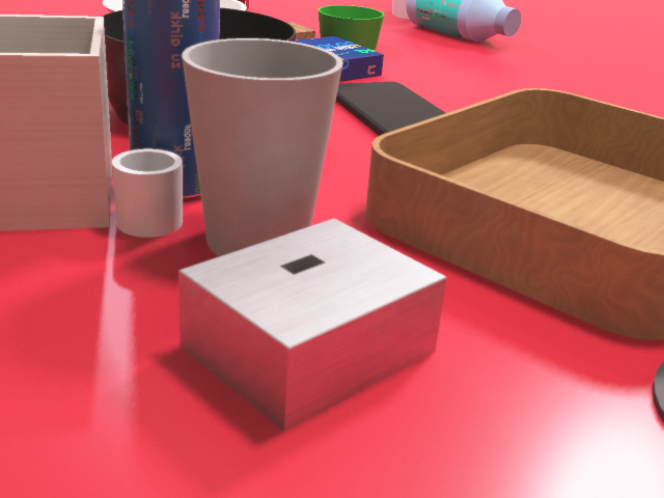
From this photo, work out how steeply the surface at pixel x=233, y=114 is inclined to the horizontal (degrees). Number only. 83
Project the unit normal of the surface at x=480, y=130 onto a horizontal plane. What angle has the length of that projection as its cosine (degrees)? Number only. 0
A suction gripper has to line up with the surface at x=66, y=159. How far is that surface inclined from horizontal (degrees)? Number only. 90
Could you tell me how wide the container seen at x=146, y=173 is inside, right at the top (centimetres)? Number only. 2.9
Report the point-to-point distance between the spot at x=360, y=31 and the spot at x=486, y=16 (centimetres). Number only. 15.4
